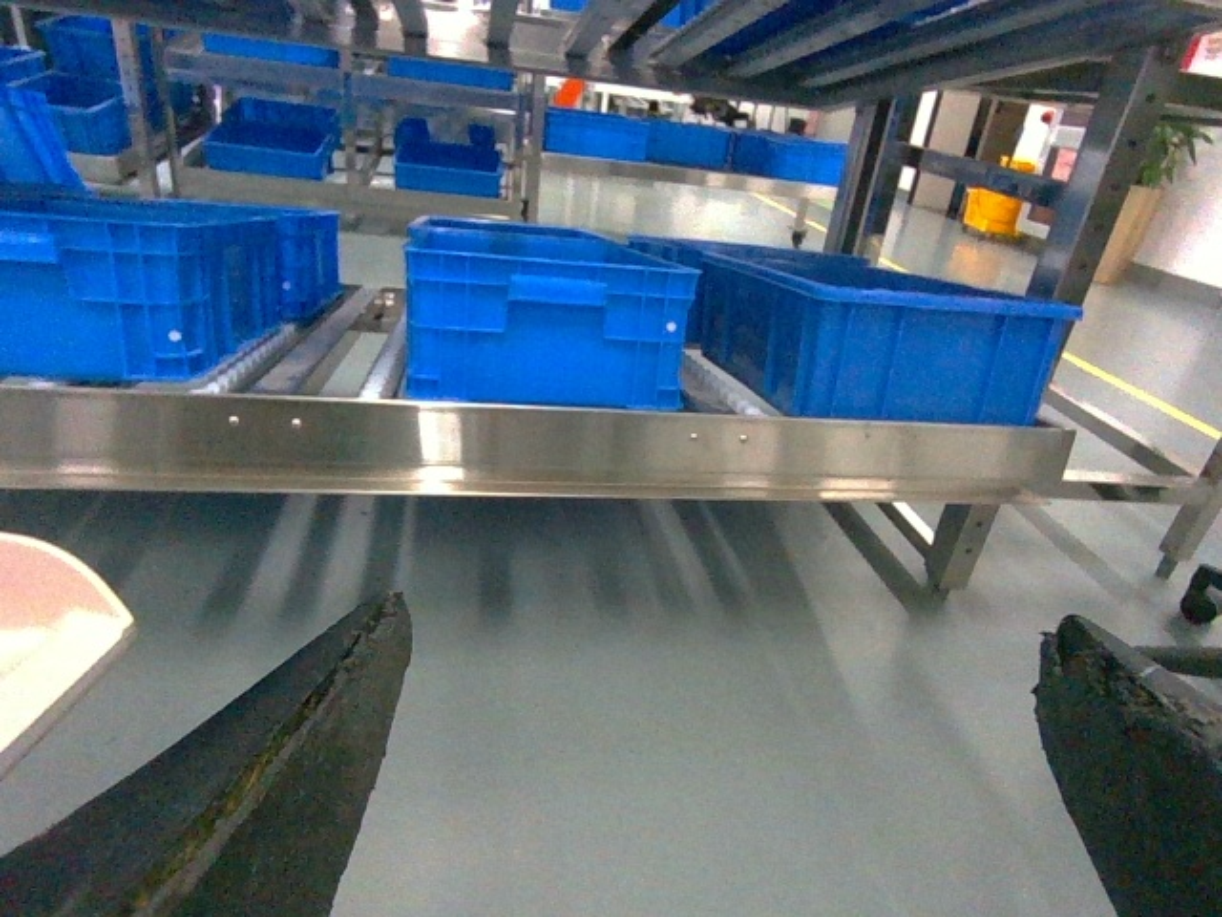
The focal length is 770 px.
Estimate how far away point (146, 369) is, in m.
0.794
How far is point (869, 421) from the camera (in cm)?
89.4
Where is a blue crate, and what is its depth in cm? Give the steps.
Position in the image: (527, 314)
Endpoints: (411, 307), (684, 322)
Apparent span = sqrt((684 - 411)**2 + (322 - 307)**2) = 273 px
Actual span ~ 28.8 cm
Distance from the camera = focal length * actual span / apparent span = 770 * 28.8 / 273 = 81.2 cm
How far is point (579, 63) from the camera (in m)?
1.471
